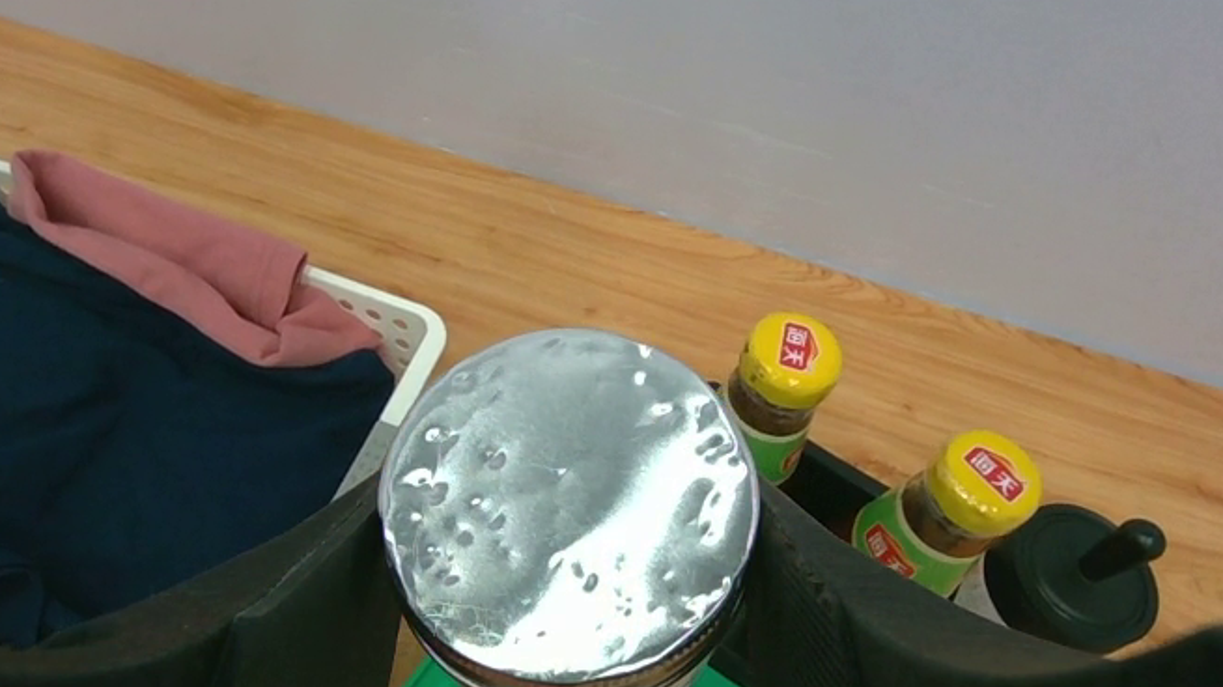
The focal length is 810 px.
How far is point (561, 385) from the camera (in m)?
0.12
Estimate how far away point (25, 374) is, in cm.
36.6
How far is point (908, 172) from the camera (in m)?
0.48
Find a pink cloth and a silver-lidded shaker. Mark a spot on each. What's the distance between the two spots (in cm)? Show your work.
Pink cloth: at (176, 251), depth: about 38.9 cm
Silver-lidded shaker: at (566, 475), depth: about 11.8 cm
Offset in the image plane: about 21.7 cm
Depth offset = 38.9 - 11.8 = 27.1 cm
Total distance = sqrt(offset in the image plane^2 + depth offset^2) = sqrt(21.7^2 + 27.1^2) = 34.7 cm
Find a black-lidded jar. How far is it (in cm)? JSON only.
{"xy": [1089, 579], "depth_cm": 32.3}
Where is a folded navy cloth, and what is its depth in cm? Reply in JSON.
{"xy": [43, 411], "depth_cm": 36.1}
